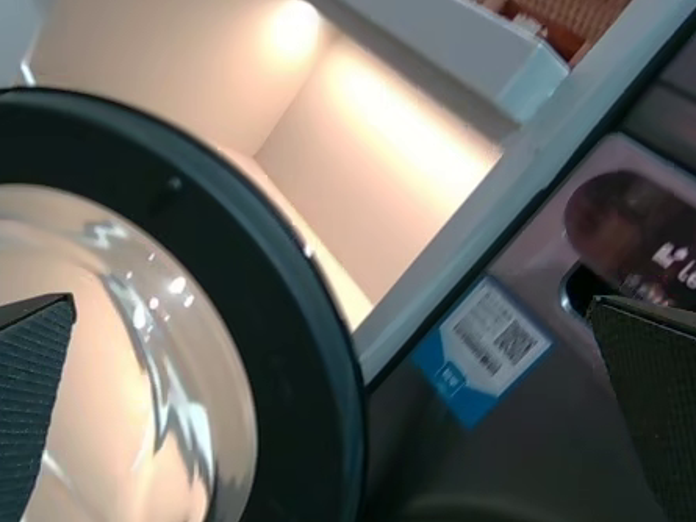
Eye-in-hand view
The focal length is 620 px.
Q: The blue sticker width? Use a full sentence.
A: From the image, the width of the blue sticker is estimated at 2.8 inches.
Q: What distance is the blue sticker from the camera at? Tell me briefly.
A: The camera depth at the blue sticker is 14.5 inches.
